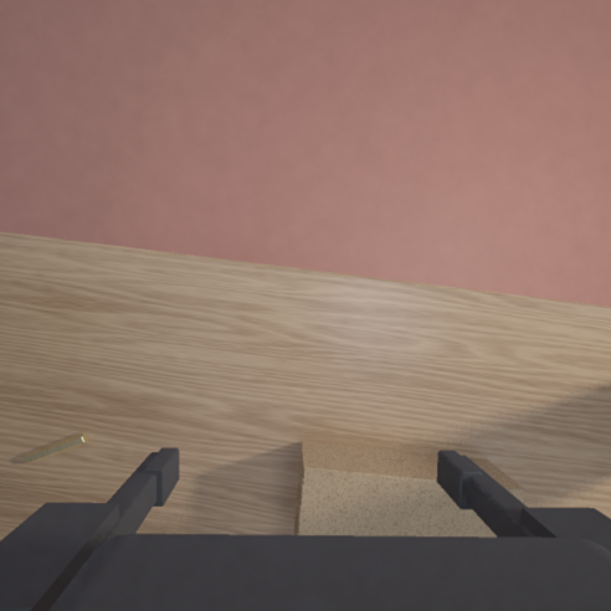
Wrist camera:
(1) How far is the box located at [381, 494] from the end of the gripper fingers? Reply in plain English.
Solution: About 0.123 meters.
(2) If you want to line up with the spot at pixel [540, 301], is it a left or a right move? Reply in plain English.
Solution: Right, as far as I can tell.
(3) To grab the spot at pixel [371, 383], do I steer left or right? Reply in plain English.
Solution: Easy: right.
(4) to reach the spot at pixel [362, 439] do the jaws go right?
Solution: Yep
